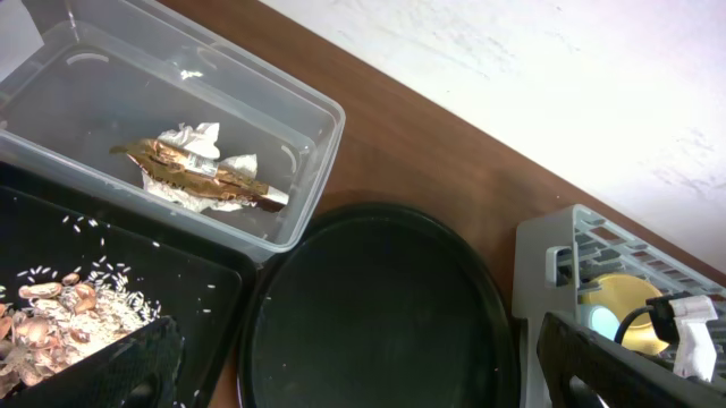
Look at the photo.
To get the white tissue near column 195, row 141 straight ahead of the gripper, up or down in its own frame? down
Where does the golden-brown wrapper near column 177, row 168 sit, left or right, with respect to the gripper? left
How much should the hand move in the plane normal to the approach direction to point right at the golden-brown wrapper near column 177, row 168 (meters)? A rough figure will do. 0.19 to the left / 0.06 down
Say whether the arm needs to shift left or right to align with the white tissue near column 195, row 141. left
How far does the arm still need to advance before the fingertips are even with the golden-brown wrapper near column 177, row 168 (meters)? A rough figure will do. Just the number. 0.27
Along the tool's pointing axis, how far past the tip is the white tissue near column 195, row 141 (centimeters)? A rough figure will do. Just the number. 30
